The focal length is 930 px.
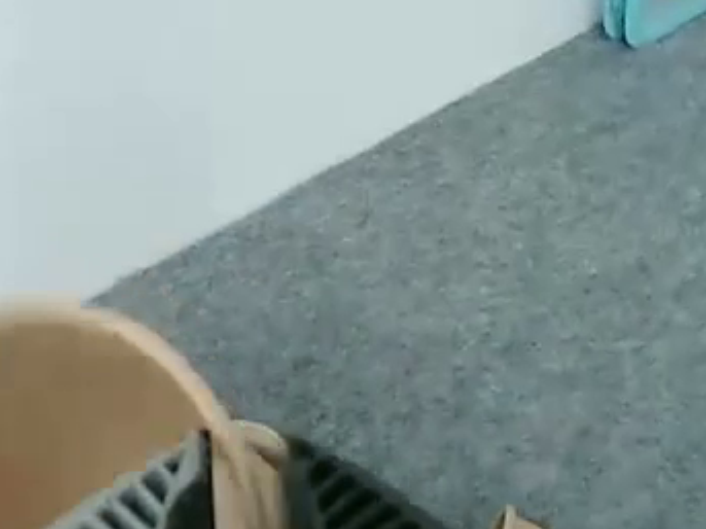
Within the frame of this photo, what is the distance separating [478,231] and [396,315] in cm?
5.8

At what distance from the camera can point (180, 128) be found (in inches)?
16.96

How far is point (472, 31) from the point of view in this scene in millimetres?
501

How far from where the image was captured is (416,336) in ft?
1.302

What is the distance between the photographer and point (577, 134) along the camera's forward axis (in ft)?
1.490

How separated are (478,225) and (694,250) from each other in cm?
9.2

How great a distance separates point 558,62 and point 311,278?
0.177 metres

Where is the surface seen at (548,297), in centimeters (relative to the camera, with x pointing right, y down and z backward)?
(8.4, 1.4, -40.2)

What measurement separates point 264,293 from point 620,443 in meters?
0.163

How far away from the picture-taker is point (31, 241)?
42.6cm

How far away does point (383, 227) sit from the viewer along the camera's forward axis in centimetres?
43.2

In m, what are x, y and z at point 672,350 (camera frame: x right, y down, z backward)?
(0.129, 0.035, -0.383)

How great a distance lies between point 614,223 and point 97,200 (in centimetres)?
23.6

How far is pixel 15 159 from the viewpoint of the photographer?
39.1 cm

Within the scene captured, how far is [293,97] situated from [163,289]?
0.116m

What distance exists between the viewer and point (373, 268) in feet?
1.377

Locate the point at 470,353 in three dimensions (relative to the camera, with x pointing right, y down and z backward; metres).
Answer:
(0.049, 0.037, -0.390)

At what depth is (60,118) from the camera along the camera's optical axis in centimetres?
39.0

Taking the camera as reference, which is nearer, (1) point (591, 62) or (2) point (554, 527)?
(2) point (554, 527)
